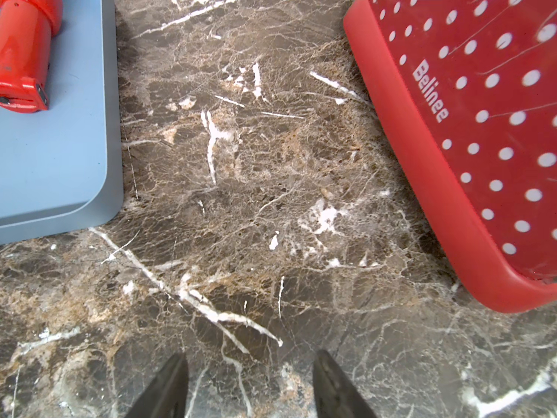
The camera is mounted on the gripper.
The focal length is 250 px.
Operator: Is the red flashlight closer to the image's right edge than to its left edge?
Robot: no
Operator: Which side of the red flashlight do I put my fingers on to slide it farther from the gripper, right or left, in the camera view?
Robot: right
